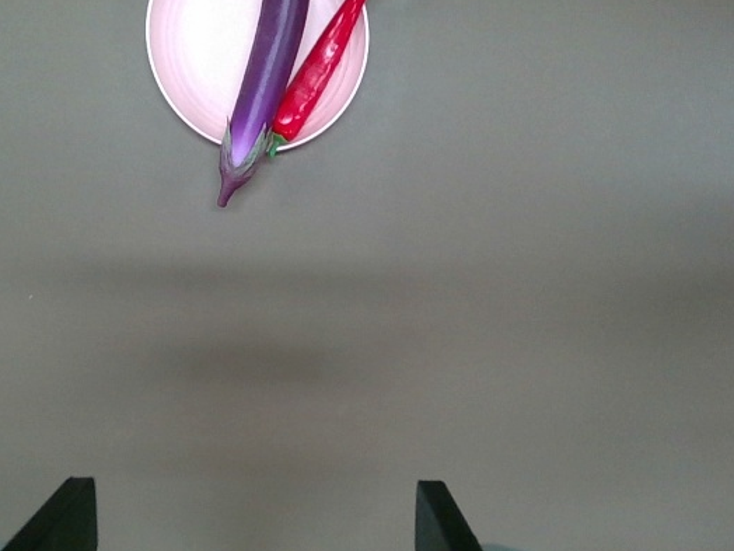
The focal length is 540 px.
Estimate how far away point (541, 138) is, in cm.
54.0
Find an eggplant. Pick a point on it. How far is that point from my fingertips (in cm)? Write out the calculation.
Where the fingertips would meet: at (258, 490), depth ≈ 16.4 cm
Eggplant: at (280, 20), depth ≈ 44.8 cm
Ahead = object depth − fingertip depth = 44.8 − 16.4 = 28.4 cm
Right of the fingertips ≈ 0.0 cm
Down from the fingertips ≈ -28.1 cm
Straight-line distance = √(ahead² + right² + down²) = √(28.4² + 0.0² + (-28.1)²) = 40.0 cm
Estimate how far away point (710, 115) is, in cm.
54.3
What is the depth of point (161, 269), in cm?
54.8
